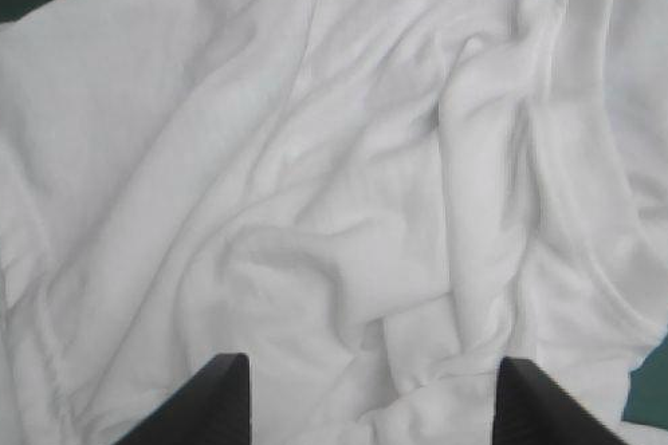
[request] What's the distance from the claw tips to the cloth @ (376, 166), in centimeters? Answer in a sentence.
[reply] The gap is 12 centimeters.
